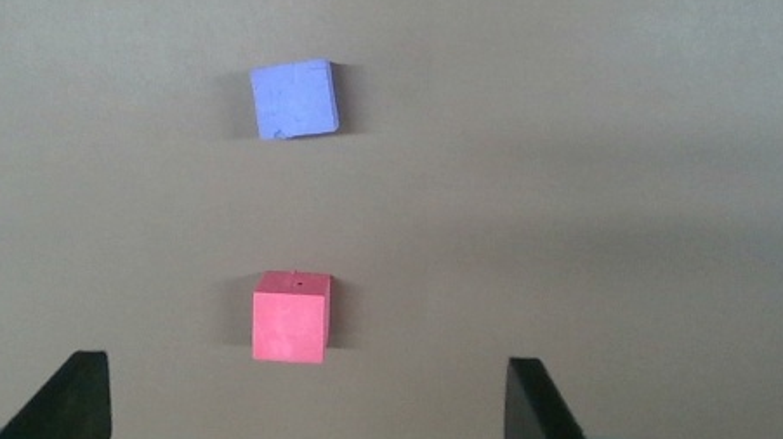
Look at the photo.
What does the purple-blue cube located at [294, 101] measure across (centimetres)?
~6.7 cm.
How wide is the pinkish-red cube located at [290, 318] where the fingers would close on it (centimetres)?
~6.5 cm.
